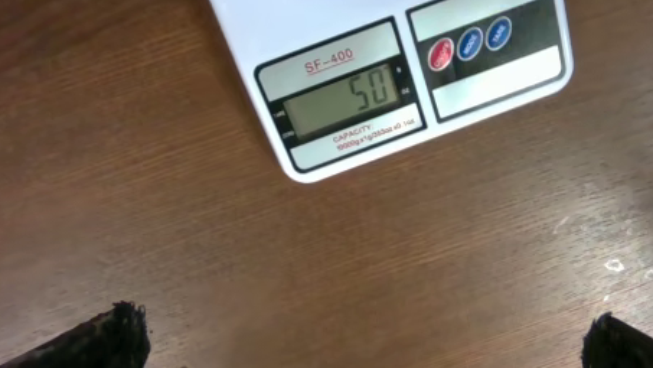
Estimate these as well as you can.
**depth of the white scale @ (397, 39)**
Maybe 21.5 cm.

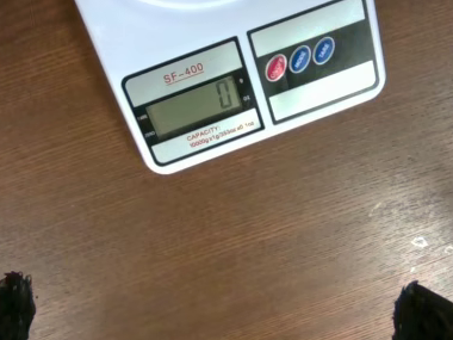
**depth of the blue MODE button @ (324, 47)**
Maybe 22.0 cm.

